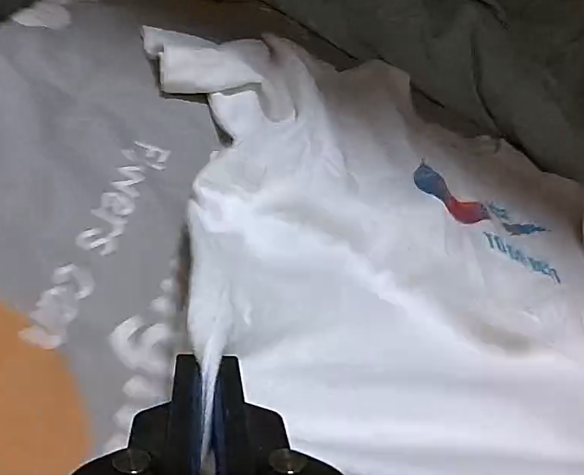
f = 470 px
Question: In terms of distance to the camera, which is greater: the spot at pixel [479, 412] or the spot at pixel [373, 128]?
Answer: spot at pixel [373, 128]

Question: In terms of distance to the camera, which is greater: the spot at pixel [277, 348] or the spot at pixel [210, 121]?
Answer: spot at pixel [210, 121]

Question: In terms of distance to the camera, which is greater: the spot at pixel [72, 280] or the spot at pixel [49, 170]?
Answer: spot at pixel [49, 170]

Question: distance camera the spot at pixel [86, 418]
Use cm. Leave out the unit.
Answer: 15.0

